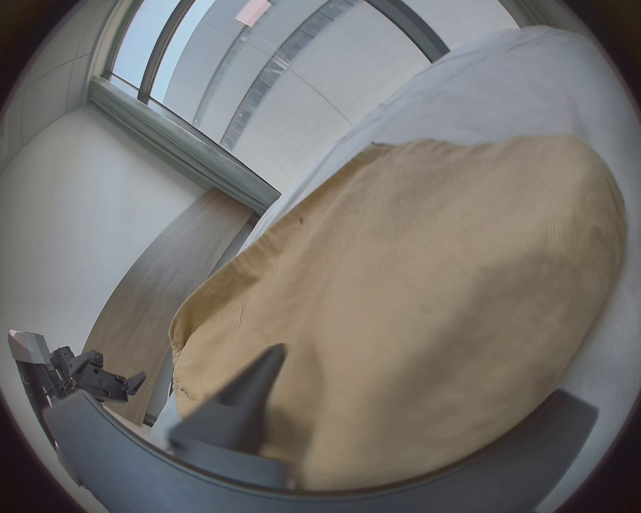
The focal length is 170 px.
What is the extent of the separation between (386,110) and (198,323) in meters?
0.63

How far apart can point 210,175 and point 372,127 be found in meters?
1.21

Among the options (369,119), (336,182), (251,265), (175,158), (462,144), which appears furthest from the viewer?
(175,158)

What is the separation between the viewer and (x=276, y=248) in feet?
0.70

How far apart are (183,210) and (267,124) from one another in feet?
2.74

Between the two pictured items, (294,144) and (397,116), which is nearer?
(397,116)

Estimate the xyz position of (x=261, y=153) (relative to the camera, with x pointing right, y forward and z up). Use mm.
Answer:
(-421, 1097, 748)

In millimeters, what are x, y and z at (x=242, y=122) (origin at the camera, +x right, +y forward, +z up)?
(-554, 987, 973)

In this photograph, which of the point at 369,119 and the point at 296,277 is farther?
the point at 369,119

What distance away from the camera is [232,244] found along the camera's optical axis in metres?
1.12

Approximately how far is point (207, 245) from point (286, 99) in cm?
105.9

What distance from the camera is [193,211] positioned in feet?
3.24

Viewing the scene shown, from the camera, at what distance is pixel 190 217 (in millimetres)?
956

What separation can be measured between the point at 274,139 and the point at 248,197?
0.46m

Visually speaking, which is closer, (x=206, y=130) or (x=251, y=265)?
(x=251, y=265)

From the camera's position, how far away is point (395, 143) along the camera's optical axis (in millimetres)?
179

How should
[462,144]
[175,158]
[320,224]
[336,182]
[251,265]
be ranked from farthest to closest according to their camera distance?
[175,158] → [251,265] → [336,182] → [320,224] → [462,144]

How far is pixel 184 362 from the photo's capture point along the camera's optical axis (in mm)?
181

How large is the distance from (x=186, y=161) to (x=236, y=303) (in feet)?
4.56

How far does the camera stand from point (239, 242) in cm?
116.9

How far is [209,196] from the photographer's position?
3.650 feet

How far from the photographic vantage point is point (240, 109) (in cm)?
90.5

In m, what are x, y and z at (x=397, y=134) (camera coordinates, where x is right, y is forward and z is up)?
(0.106, 0.192, 0.167)
